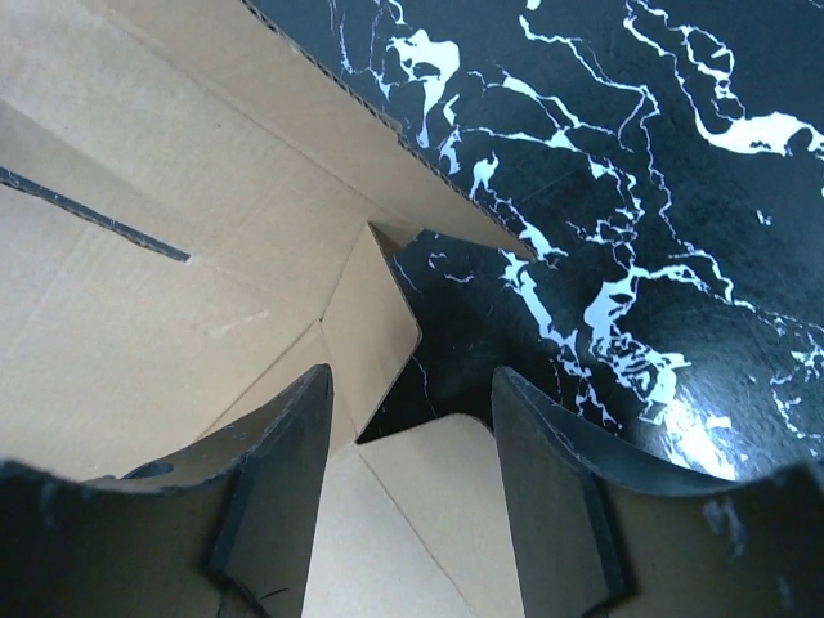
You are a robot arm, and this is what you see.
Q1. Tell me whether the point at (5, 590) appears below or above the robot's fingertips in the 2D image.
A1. below

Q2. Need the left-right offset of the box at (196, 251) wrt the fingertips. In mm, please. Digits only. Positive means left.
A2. +78

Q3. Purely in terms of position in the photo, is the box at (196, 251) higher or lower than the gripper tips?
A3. higher

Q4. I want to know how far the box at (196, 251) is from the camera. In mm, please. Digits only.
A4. 182

